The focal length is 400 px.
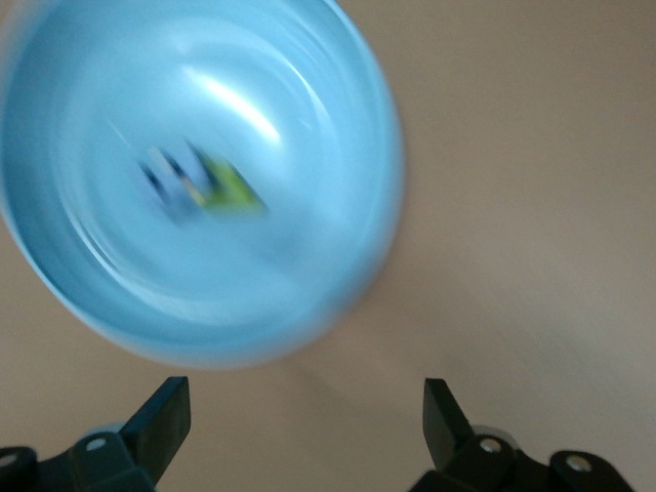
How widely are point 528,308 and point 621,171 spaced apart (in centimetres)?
8.3

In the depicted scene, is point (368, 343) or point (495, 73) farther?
point (368, 343)

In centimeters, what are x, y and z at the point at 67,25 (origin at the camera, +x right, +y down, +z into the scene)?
(-12.7, -10.8, 18.9)

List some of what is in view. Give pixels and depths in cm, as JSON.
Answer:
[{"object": "plate", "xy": [308, 267], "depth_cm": 20.9}]

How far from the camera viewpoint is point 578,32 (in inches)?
7.45

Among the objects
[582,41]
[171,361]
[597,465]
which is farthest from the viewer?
[171,361]

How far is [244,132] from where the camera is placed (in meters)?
0.20

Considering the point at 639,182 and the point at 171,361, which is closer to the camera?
the point at 639,182

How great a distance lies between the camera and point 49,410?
24.5cm

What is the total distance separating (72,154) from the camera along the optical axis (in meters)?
0.21

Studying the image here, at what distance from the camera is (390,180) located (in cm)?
19.7

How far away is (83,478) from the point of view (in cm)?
8.9

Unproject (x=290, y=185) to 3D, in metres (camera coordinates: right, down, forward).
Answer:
(-0.021, -0.034, 0.206)

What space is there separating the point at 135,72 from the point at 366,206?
0.14m

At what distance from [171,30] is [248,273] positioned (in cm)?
12.8

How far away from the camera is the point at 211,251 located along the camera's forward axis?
8.53 inches

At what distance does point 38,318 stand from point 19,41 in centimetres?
15.0

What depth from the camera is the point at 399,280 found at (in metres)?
0.21
